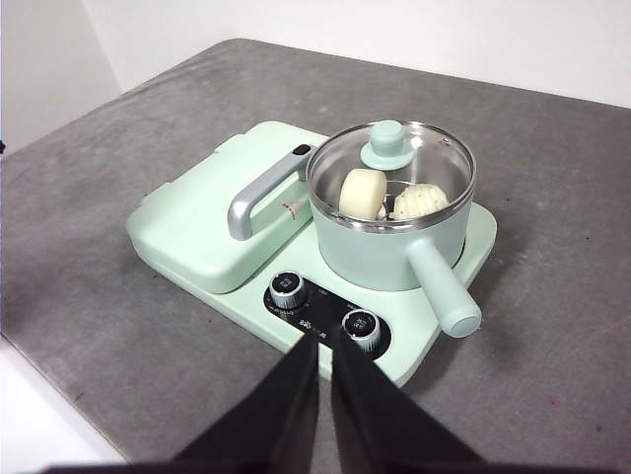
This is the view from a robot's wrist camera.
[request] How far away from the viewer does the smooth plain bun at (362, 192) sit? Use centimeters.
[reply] 43.7 centimeters
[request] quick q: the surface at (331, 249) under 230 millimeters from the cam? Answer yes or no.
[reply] No
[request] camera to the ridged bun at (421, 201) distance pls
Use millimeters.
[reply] 417 millimeters
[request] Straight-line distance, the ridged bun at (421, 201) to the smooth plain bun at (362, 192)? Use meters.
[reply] 0.058 meters
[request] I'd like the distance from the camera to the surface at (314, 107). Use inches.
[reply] 32.1 inches
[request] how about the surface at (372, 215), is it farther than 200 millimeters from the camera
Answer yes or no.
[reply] Yes
